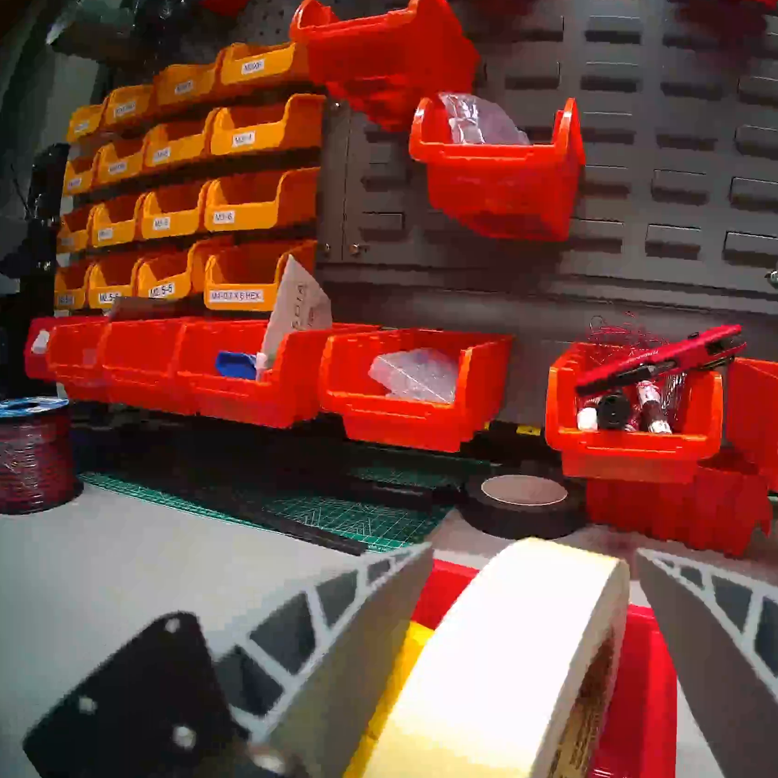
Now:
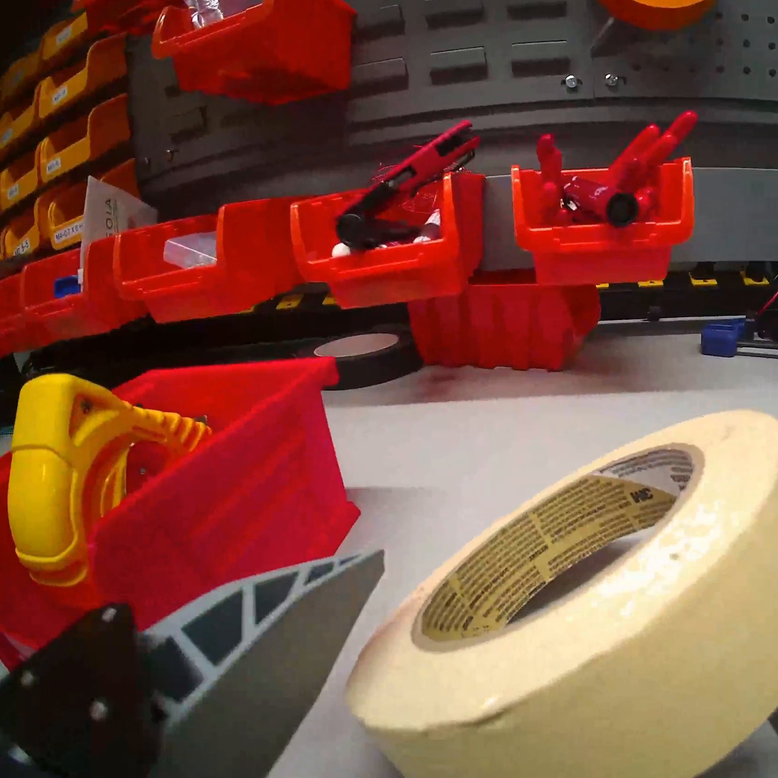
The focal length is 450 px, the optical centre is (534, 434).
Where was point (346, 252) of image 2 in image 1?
[594, 425]
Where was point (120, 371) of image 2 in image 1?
[234, 449]
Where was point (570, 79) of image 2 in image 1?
[774, 275]
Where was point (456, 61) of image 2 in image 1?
[674, 238]
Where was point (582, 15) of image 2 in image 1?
out of view
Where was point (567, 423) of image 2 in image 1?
out of view
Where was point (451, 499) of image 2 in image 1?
hidden
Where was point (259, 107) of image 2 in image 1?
[466, 232]
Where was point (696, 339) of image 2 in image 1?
out of view
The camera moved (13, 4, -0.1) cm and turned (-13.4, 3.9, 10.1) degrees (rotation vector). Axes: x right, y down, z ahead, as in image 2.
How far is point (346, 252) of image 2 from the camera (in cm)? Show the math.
Match in image 1: (594, 425)
Lens distortion: too large to triangulate
Depth by eye ≈ 27.2 cm
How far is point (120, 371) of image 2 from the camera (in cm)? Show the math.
Match in image 1: (234, 449)
Lens distortion: too large to triangulate
Depth by eye ≈ 47.2 cm
